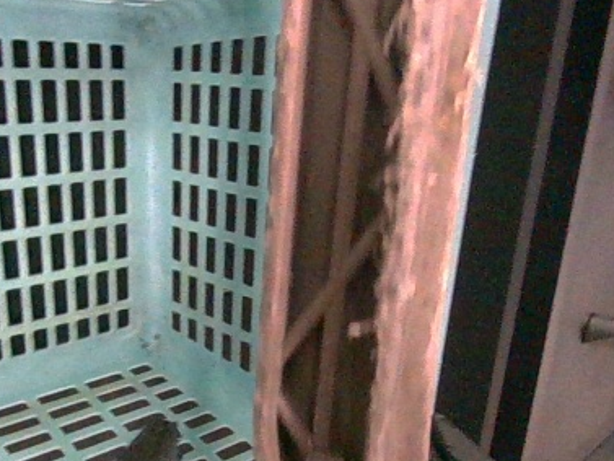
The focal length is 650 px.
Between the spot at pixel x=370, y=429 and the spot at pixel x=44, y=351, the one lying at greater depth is the spot at pixel x=44, y=351.
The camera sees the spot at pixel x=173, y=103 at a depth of 358 mm.
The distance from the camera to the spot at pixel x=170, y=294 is 384 mm.
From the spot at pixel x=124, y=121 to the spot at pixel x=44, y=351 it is 138 mm.
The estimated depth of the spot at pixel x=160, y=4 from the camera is 318 mm.
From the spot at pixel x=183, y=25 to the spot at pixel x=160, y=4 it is 17 mm.
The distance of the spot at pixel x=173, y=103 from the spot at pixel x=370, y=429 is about 307 mm.
